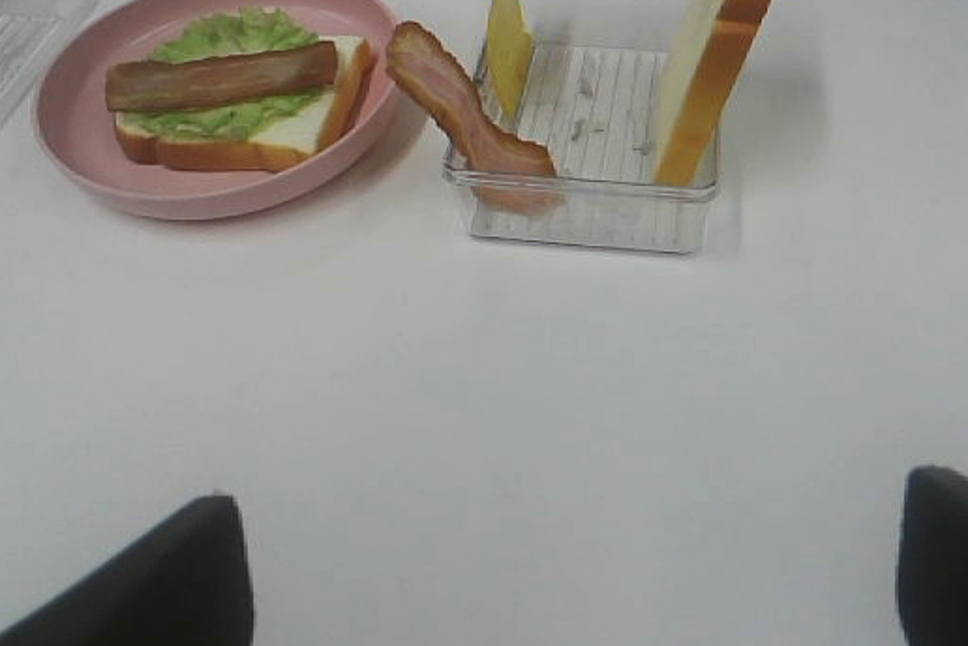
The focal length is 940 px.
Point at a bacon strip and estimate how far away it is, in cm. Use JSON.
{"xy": [235, 77], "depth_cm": 51.3}
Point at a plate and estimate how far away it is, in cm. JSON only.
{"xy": [74, 124], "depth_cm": 52.7}
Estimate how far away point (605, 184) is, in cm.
43.9
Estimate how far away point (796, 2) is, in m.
0.61
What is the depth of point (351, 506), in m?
0.39
